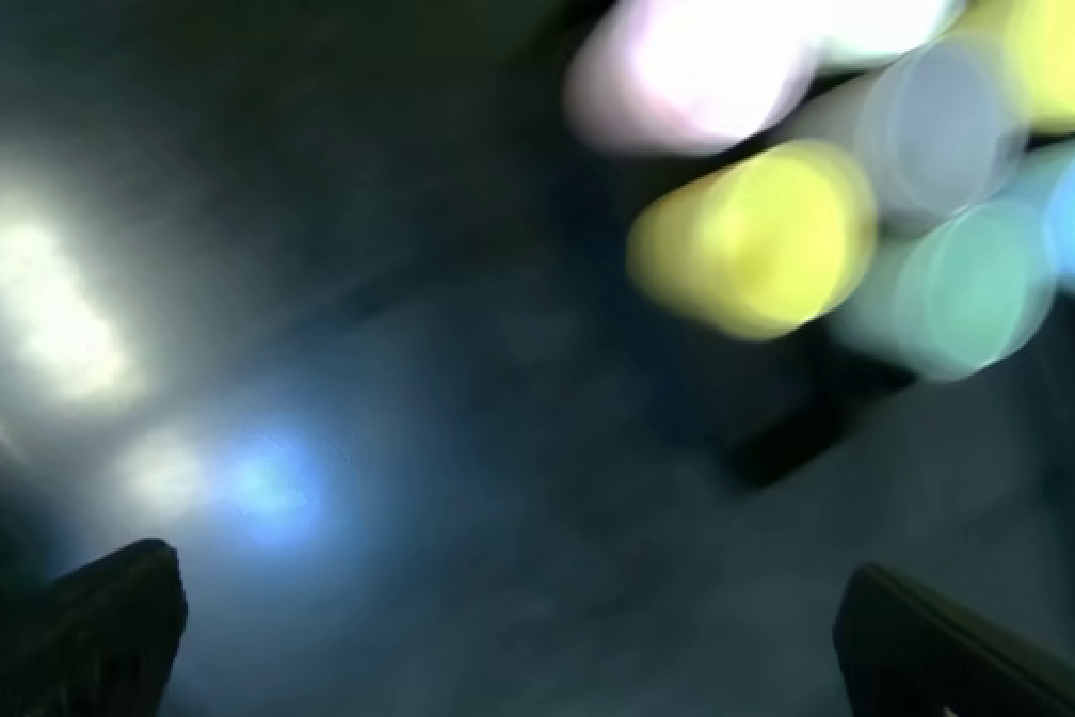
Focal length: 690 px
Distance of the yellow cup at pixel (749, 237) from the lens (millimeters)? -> 281 millimeters
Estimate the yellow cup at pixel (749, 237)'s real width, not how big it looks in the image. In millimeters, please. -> 73 millimeters
